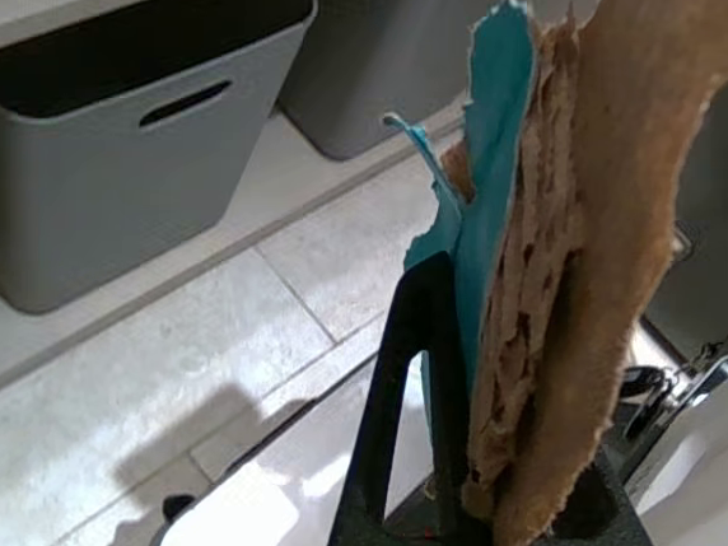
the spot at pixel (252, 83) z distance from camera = 674 millimetres
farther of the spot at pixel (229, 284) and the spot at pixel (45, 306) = the spot at pixel (229, 284)
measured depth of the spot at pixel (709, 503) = 234 millimetres
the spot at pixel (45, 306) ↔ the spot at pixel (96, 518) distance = 195 millimetres
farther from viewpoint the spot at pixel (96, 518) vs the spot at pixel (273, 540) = the spot at pixel (96, 518)
